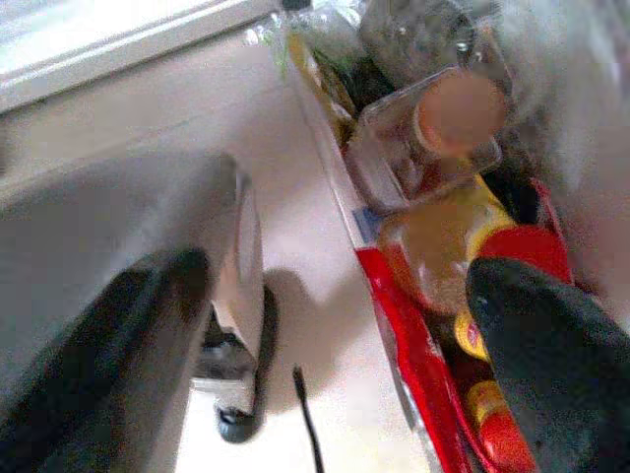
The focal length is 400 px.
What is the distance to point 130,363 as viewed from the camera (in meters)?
0.062

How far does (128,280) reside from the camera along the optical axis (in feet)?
0.245

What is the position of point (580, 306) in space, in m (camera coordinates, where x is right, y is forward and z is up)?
(0.048, 0.070, -0.013)

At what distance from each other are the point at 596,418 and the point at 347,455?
564 mm

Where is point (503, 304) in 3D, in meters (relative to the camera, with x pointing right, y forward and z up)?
(0.041, 0.085, -0.015)

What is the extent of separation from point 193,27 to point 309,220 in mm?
359

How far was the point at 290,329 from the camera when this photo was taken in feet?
1.845

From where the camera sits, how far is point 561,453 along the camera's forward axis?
0.068 m

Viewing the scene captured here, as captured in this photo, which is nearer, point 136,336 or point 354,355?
point 136,336

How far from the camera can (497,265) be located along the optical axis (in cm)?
9.2

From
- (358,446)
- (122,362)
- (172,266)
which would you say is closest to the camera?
(122,362)

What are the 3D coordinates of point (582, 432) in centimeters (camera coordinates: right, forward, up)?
(4.3, 6.3, -3.2)

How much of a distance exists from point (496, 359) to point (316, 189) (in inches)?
20.16

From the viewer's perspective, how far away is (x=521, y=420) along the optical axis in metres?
0.081

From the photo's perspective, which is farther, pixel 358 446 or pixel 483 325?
pixel 358 446

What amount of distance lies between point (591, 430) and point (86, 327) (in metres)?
0.082

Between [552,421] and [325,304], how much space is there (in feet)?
1.643

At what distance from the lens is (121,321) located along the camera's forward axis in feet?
0.216

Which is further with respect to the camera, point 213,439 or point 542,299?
point 213,439

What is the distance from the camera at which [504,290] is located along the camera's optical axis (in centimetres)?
8.5

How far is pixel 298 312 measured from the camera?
1.855 feet

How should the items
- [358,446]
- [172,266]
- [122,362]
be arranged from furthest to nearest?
[358,446] > [172,266] > [122,362]

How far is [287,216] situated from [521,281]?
1.692 feet
